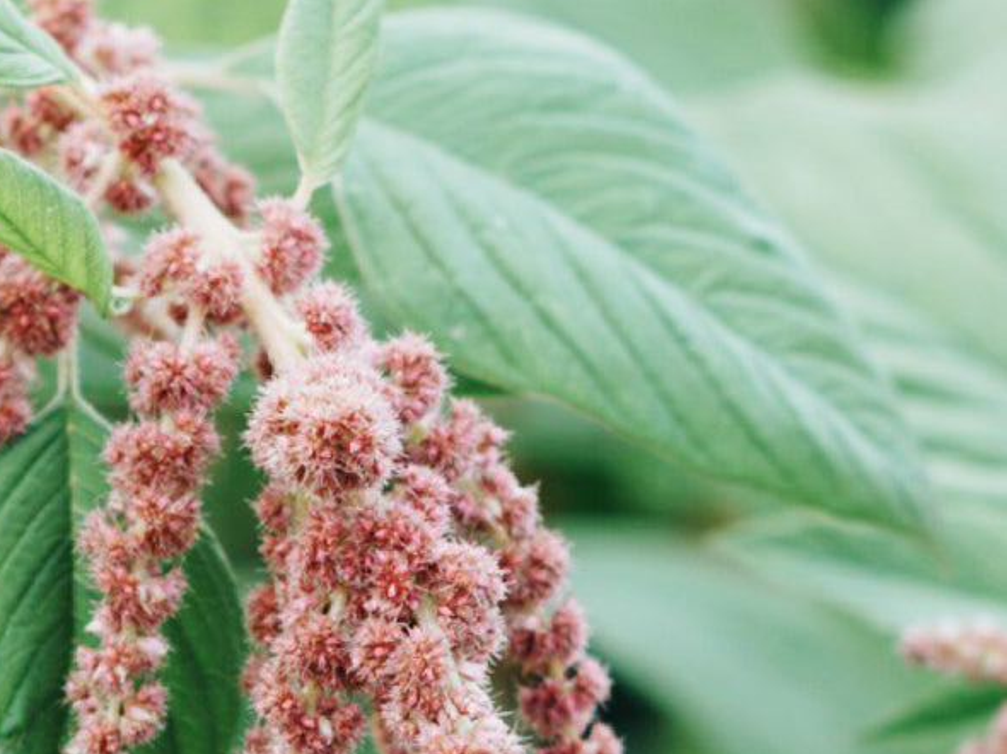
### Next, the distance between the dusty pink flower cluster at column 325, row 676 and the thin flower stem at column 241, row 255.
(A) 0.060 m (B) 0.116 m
A

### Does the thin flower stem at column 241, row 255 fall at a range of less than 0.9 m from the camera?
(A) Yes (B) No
A

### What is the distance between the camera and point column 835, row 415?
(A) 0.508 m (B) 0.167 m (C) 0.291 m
A

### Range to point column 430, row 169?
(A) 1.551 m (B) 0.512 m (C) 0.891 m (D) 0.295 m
B

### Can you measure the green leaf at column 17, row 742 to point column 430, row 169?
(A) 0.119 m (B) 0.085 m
A

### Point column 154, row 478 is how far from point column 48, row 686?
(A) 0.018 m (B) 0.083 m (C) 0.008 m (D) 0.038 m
D

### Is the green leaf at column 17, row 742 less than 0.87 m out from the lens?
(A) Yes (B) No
A

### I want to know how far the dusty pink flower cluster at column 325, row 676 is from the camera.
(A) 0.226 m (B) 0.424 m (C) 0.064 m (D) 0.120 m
B

